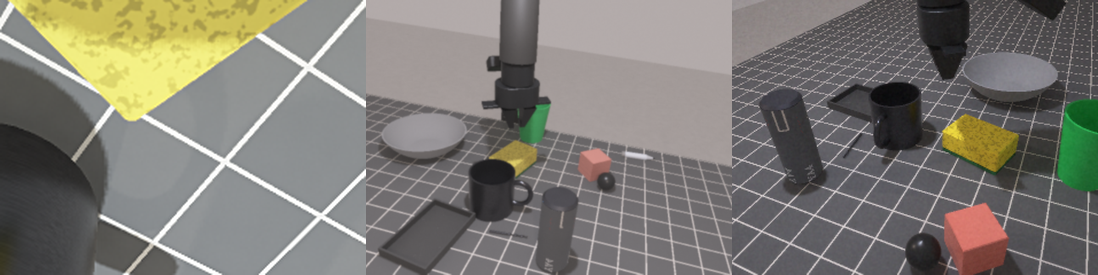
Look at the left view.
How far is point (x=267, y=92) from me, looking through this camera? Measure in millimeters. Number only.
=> 246
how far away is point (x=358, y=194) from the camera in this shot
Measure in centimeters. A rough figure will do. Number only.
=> 27
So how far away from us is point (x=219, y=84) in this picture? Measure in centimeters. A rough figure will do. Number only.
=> 24
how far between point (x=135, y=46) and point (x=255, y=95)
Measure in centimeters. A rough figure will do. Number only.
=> 7
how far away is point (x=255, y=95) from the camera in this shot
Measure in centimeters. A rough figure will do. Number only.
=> 25
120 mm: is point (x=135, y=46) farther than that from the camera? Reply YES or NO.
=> YES
